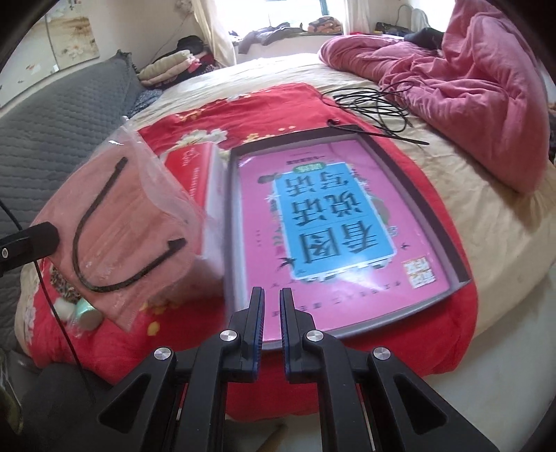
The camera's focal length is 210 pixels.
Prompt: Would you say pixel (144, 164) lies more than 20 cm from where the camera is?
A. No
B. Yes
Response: A

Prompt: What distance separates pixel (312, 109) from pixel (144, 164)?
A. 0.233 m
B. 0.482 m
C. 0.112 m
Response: B

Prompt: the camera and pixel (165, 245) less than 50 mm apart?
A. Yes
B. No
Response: B

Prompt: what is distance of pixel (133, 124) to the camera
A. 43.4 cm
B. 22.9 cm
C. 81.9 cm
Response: C

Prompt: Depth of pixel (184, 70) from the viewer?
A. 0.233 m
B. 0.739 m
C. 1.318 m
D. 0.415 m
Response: C

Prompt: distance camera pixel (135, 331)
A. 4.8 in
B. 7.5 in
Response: B

